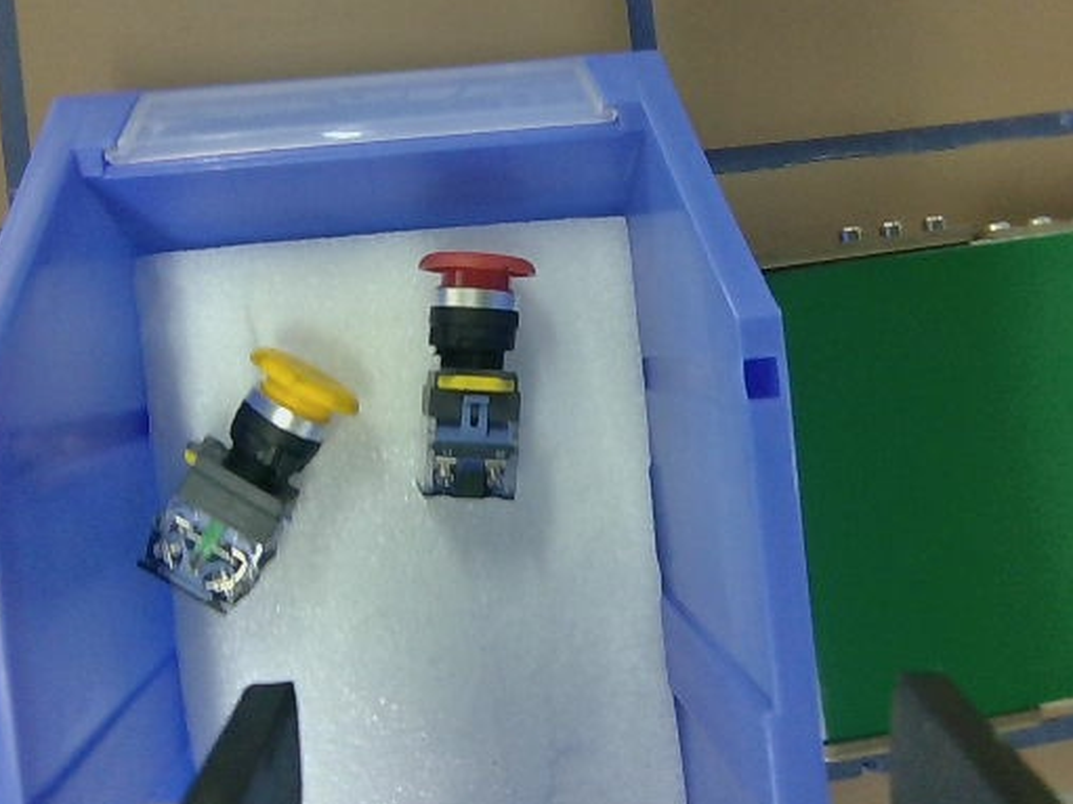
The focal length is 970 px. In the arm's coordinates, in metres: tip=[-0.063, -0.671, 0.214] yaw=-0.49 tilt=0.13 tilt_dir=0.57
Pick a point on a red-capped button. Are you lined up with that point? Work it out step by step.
Red-capped button: pixel (467, 269)
Going straight down, the gripper lands at: (516, 525)
Error right in the image ≈ -0.017 m
Error up in the image ≈ 0.085 m
Image right, in the arm's axes = (cos(yaw), sin(yaw)) = (cos(-0.49), sin(-0.49)) = (0.882, -0.471)
Image up, in the arm's axes = (-sin(yaw), cos(yaw)) = (0.471, 0.882)
Move = error right × image right + error up × image up = -0.017 × (0.882, -0.471) + 0.085 × (0.471, 0.882) = (0.025, 0.083) m
New position = tip + move = (-0.063, -0.671) + (0.025, 0.083) = (-0.038, -0.588) m
Length of the move = √(0.025² + 0.083²) = 0.087 m
Lined up (within 0.02 m)? 0.087 ≥ 0.02, so no
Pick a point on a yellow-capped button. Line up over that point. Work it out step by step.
Yellow-capped button: pixel (303, 389)
Going straight down, the gripper lands at: (516, 525)
Error right in the image ≈ -0.068 m
Error up in the image ≈ 0.047 m
Image right, in the arm's axes = (cos(yaw), sin(yaw)) = (cos(-0.49), sin(-0.49)) = (0.882, -0.471)
Image up, in the arm's axes = (-sin(yaw), cos(yaw)) = (0.471, 0.882)
Move = error right × image right + error up × image up = -0.068 × (0.882, -0.471) + 0.047 × (0.471, 0.882) = (-0.038, 0.073) m
New position = tip + move = (-0.063, -0.671) + (-0.038, 0.073) = (-0.101, -0.598) m
Length of the move = √((-0.038)² + 0.073²) = 0.082 m
Lined up to begin with (within 0.02 m)? 0.082 ≥ 0.02, so no
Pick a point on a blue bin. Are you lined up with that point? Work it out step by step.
Blue bin: pixel (78, 737)
Going straight down, the gripper lands at: (516, 525)
Error right in the image ≈ -0.122 m
Error up in the image ≈ -0.045 m
Image right, in the arm's axes = (cos(yaw), sin(yaw)) = (cos(-0.49), sin(-0.49)) = (0.882, -0.471)
Image up, in the arm's axes = (-sin(yaw), cos(yaw)) = (0.471, 0.882)
Move = error right × image right + error up × image up = -0.122 × (0.882, -0.471) + (-0.045) × (0.471, 0.882) = (-0.129, 0.018) m
New position = tip + move = (-0.063, -0.671) + (-0.129, 0.018) = (-0.192, -0.653) m
Length of the move = √((-0.129)² + 0.018²) = 0.130 m
Lined up (within 0.02 m)? 0.130 ≥ 0.02, so no
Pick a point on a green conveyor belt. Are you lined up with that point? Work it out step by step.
Green conveyor belt: pixel (983, 389)
Going straight down, the gripper lands at: (516, 525)
Error right in the image ≈ 0.146 m
Error up in the image ≈ 0.046 m
Image right, in the arm's axes = (cos(yaw), sin(yaw)) = (cos(-0.49), sin(-0.49)) = (0.882, -0.471)
Image up, in the arm's axes = (-sin(yaw), cos(yaw)) = (0.471, 0.882)
Move = error right × image right + error up × image up = 0.146 × (0.882, -0.471) + 0.046 × (0.471, 0.882) = (0.150, -0.028) m
New position = tip + move = (-0.063, -0.671) + (0.150, -0.028) = (0.087, -0.699) m
Length of the move = √(0.150² + (-0.028)²) = 0.153 m
Lined up (within 0.02 m)? 0.153 ≥ 0.02, so no
